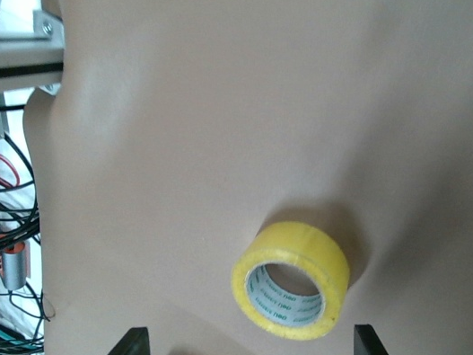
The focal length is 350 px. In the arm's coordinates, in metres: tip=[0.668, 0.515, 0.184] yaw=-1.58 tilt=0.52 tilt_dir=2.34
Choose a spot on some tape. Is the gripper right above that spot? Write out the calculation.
Tape: at (291, 315)
Where the gripper would land: (340, 182)
Error right in the image ≈ -0.031 m
Error up in the image ≈ -0.136 m
Image right, in the arm's axes = (cos(yaw), sin(yaw)) = (cos(-1.58), sin(-1.58)) = (-0.009, -1.000)
Image up, in the arm's axes = (-sin(yaw), cos(yaw)) = (1.000, -0.009)
Move = error right × image right + error up × image up = -0.031 × (-0.009, -1.000) + (-0.136) × (1.000, -0.009) = (-0.136, 0.032) m
Target = tip + move = (0.668, 0.515) + (-0.136, 0.032) = (0.532, 0.547) m
Length of the move = √((-0.136)² + 0.032²) = 0.140 m
Lined up (within 0.02 m)? 0.140 ≥ 0.02, so no
